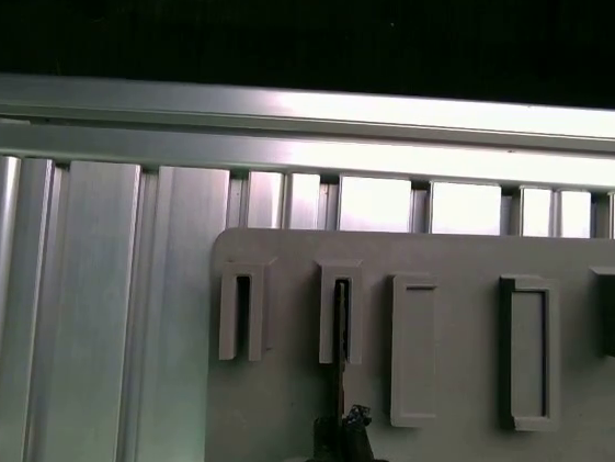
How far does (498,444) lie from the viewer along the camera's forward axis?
177 mm

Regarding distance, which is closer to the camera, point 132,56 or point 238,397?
point 238,397

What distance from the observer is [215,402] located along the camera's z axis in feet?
0.58

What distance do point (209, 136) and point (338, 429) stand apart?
127 mm

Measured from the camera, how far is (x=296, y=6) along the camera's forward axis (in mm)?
854

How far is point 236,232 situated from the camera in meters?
0.18

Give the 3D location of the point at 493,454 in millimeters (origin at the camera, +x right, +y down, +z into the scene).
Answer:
(77, 92, 176)

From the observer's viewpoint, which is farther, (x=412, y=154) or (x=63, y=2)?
(x=63, y=2)

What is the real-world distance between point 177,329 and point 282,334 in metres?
0.04

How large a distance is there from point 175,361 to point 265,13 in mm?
824

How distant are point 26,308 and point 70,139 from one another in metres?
0.07

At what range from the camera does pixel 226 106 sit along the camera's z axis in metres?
0.19

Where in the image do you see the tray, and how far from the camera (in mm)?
[467,255], 181 mm

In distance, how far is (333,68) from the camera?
83.6cm

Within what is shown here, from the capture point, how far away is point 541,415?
16.8 centimetres

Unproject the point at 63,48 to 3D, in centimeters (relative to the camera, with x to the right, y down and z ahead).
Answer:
(-47.8, -35.6, 84.0)

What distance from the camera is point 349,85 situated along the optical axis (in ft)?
2.73
